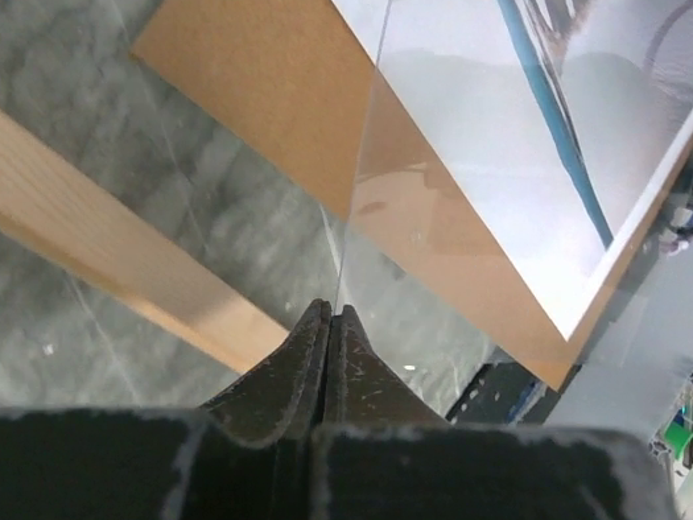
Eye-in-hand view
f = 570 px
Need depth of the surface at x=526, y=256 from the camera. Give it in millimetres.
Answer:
270 mm.
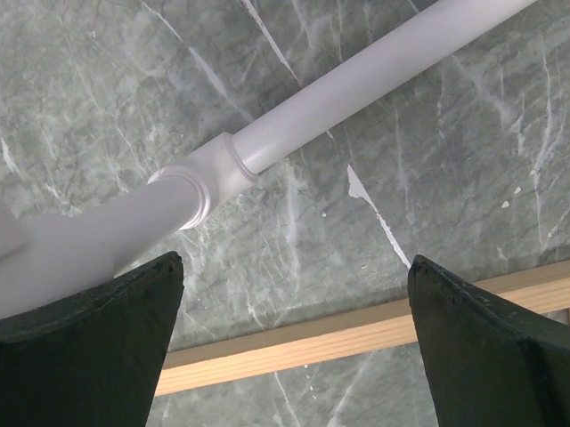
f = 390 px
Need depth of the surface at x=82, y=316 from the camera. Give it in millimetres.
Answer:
87 mm.
